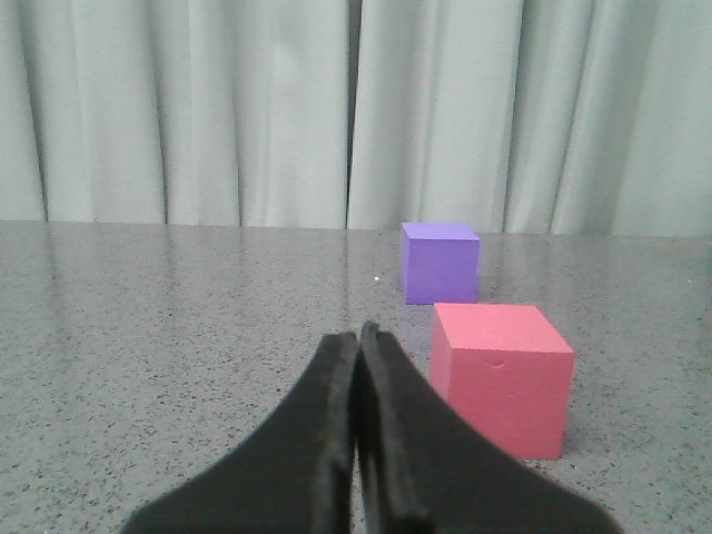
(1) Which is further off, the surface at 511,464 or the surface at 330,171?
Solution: surface at 330,171
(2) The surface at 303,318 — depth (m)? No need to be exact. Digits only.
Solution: 0.45
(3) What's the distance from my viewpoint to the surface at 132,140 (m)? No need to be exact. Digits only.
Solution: 0.70
